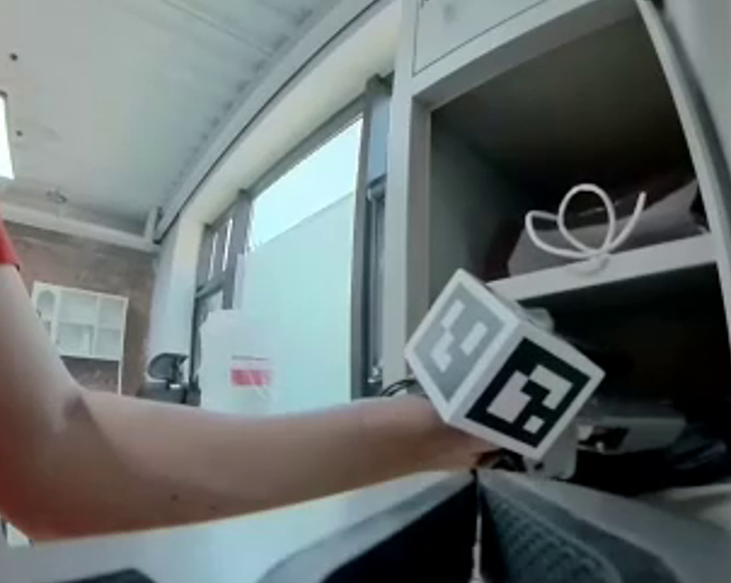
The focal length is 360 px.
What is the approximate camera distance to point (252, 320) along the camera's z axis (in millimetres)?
1370

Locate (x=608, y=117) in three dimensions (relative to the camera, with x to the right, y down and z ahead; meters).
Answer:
(0.283, -0.220, 0.350)

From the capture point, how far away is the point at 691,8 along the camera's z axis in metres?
0.13

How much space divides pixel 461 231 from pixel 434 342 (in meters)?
0.25

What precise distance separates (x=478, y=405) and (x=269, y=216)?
2644 millimetres

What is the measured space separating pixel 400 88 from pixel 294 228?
6.321 feet

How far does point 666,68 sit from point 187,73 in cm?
269.1

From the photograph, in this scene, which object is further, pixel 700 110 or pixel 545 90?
pixel 545 90

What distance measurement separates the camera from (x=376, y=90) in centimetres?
175.6

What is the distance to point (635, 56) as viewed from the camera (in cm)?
25.3

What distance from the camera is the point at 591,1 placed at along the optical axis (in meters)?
0.22

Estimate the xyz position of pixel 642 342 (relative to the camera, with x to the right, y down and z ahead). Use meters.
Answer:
(0.412, 0.082, 0.442)

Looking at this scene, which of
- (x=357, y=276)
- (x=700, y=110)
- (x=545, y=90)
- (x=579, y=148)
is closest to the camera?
(x=700, y=110)

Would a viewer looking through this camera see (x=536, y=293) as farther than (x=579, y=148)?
No

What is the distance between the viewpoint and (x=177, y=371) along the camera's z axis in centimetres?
232.4

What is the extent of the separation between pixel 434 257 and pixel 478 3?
11.26 inches

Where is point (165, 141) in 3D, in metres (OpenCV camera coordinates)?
(-1.646, -1.158, 2.832)

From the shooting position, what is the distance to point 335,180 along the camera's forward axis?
2007 mm

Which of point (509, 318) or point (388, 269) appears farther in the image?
point (388, 269)

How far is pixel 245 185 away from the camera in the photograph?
9.761 ft

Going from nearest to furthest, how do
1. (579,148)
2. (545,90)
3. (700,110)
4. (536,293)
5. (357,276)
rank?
1. (700,110)
2. (536,293)
3. (545,90)
4. (579,148)
5. (357,276)

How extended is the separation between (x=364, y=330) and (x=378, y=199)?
55.7 centimetres

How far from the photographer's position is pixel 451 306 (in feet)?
0.67
